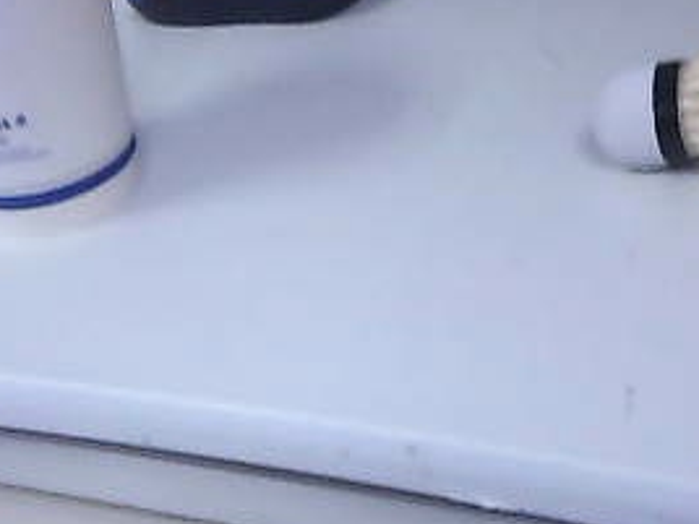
What depth would a depth sensor at the camera report for point (x=16, y=251)? (Unit: centimeters) Just the number.
34.7
Tell me the distance between the camera and point (x=209, y=183). (Unit: centimeters) Just the number.
36.2
Tell me the distance between the camera and point (x=71, y=16). (Unit: centimeters) Just the number.
32.7
the depth at point (x=392, y=423)? (Unit: centimeters) Just the number.
26.3
What's the distance to point (x=249, y=56) from the camera position? (Unit: centimeters) Just the number.
43.5
How far back is point (x=296, y=1) relative to point (x=63, y=37), as seen by the camera? (Unit: centimeters) Just the number.
11.3
